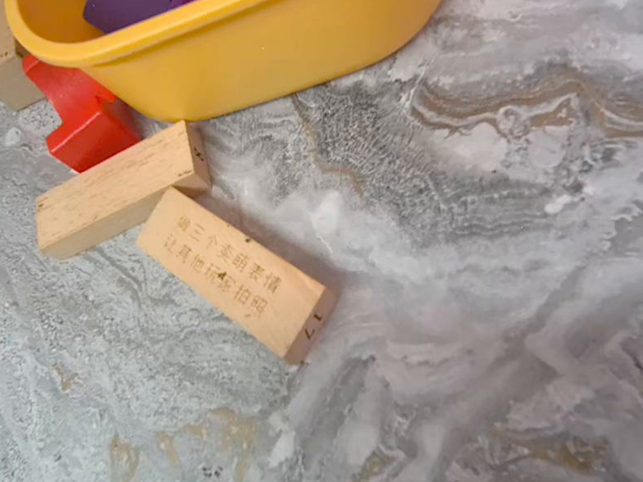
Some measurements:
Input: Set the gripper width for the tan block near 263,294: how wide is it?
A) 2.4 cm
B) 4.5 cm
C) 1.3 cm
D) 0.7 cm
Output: A) 2.4 cm
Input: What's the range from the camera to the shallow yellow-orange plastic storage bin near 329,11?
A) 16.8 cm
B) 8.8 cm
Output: A) 16.8 cm
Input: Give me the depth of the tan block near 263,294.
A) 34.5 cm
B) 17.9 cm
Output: B) 17.9 cm
